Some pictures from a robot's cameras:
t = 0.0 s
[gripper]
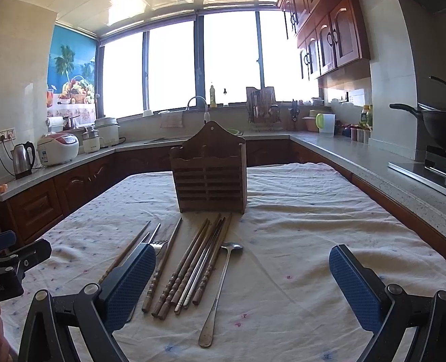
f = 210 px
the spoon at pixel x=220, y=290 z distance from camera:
0.22 metres
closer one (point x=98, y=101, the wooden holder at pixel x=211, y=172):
The wooden holder at pixel x=211, y=172
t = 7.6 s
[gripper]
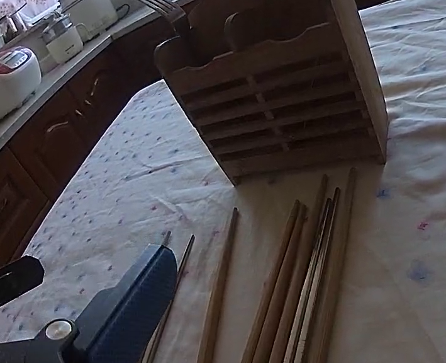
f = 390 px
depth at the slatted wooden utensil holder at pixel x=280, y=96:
0.27 metres
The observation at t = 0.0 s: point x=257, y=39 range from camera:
1.87 metres
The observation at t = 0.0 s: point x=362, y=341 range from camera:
0.11 metres
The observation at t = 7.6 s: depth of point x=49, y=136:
1.26 metres
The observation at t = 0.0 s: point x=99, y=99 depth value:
2.17 metres
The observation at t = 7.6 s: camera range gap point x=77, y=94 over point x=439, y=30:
1.02 metres
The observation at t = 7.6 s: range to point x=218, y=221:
0.32 metres
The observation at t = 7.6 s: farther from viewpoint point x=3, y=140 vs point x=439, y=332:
Point x=3, y=140
